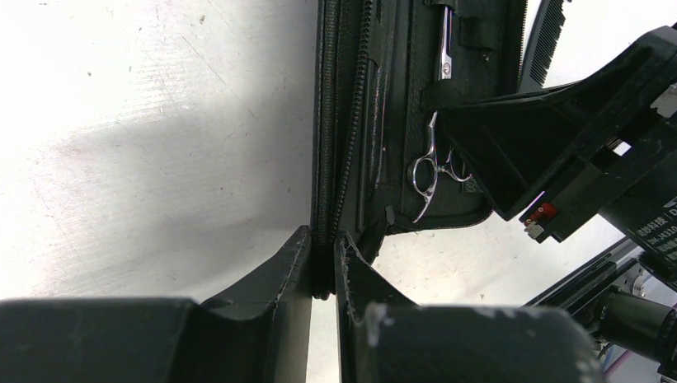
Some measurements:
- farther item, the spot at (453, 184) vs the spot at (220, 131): The spot at (453, 184).
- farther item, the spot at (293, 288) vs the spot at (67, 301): The spot at (293, 288).
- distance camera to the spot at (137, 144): 6.0 inches.
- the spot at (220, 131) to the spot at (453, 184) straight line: 6.3 inches.
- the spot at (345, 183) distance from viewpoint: 5.8 inches.
